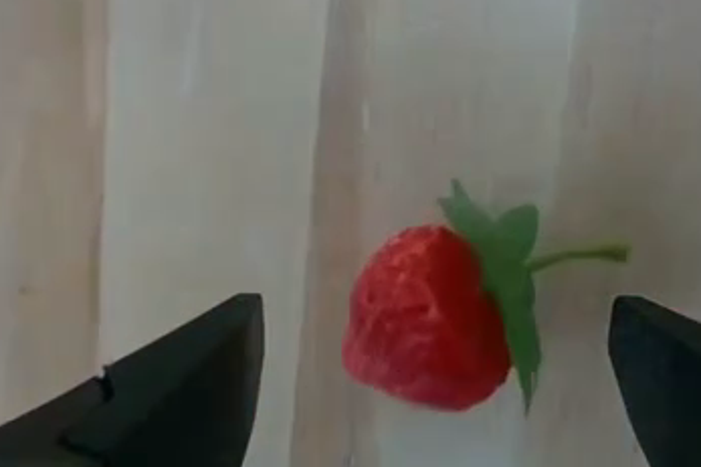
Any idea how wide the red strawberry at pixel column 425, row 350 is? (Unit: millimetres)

31 millimetres

